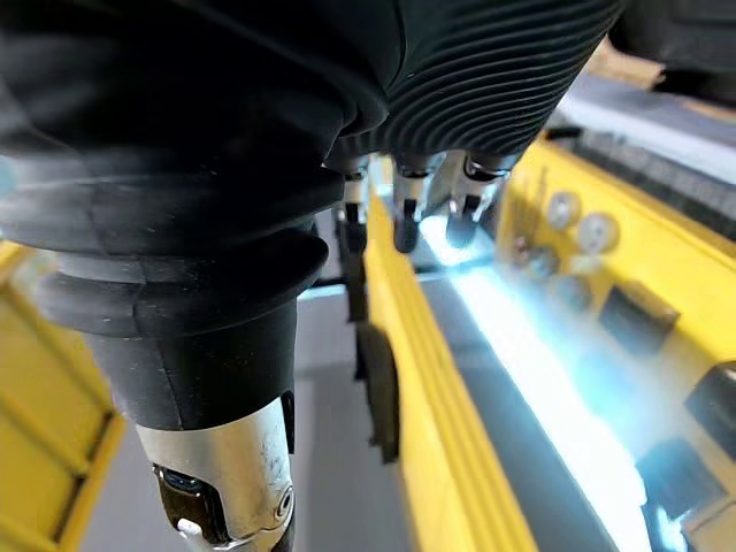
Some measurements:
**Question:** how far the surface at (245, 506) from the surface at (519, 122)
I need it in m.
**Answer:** ~0.127 m

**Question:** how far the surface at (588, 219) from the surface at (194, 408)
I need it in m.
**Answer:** ~0.840 m

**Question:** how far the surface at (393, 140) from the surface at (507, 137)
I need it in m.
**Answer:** ~0.033 m

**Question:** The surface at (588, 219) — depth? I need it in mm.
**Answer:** 723 mm.

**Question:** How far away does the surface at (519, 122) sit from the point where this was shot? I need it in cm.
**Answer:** Maybe 9.5 cm.

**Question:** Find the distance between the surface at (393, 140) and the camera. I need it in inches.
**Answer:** That's 3.9 in.

